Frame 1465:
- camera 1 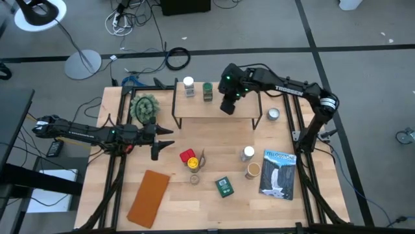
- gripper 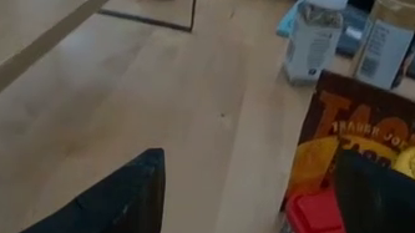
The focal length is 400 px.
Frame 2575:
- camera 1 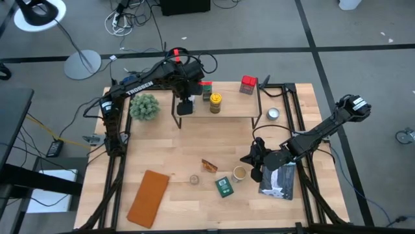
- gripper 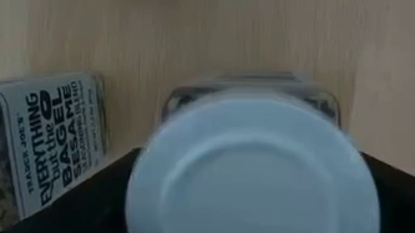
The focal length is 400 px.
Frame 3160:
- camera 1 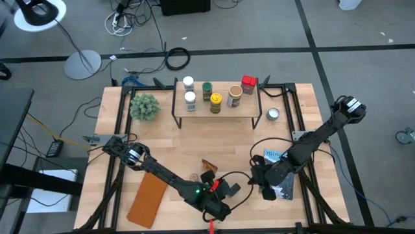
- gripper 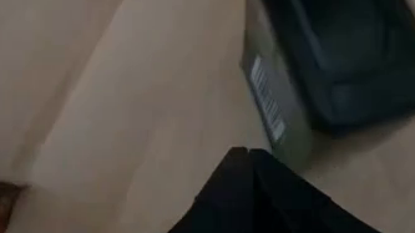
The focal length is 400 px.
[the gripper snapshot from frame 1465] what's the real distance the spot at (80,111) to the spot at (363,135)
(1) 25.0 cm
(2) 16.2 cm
1
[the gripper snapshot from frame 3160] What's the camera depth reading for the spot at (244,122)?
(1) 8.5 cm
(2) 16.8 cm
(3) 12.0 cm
2
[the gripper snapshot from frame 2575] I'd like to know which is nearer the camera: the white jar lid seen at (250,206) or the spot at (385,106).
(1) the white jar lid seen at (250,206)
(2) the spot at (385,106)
1
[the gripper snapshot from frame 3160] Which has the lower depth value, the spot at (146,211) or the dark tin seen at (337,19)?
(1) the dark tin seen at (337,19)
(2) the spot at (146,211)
1
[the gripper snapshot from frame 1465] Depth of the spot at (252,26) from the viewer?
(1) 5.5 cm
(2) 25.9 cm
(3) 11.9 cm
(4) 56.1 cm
4
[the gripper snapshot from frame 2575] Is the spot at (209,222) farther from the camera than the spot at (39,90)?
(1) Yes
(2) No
2
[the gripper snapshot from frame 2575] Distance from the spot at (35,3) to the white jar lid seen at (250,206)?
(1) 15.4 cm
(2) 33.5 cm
1
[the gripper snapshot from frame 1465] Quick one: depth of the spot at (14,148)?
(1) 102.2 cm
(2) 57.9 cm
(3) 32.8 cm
3
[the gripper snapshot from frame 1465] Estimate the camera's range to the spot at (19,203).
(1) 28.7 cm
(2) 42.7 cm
1
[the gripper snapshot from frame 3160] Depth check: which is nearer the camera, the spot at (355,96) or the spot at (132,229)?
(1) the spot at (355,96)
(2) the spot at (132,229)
1
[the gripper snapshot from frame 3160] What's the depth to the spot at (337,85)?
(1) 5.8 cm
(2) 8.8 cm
2
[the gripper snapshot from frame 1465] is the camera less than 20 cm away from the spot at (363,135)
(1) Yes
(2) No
2
